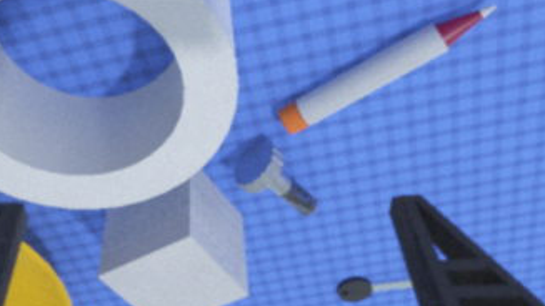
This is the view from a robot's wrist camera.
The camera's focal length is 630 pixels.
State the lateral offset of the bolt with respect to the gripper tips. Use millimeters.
right 27
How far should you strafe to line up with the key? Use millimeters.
right 91
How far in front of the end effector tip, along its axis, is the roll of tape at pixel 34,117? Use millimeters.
111
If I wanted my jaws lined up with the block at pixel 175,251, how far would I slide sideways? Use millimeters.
left 11
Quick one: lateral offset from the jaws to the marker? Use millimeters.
right 69
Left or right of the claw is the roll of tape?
left
